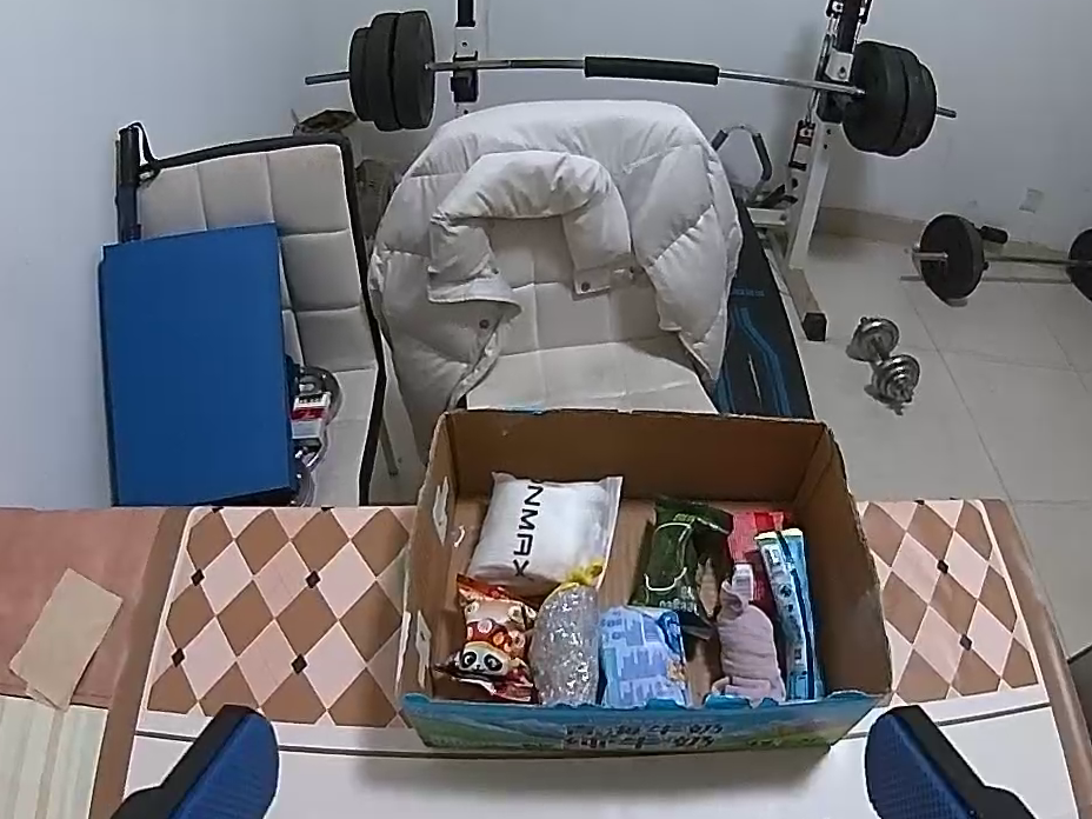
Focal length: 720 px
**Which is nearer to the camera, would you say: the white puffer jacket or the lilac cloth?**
the lilac cloth

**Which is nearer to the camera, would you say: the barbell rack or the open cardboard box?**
the open cardboard box

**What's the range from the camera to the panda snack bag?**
approx. 21.0 inches

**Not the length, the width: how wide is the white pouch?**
approx. 4.3 inches

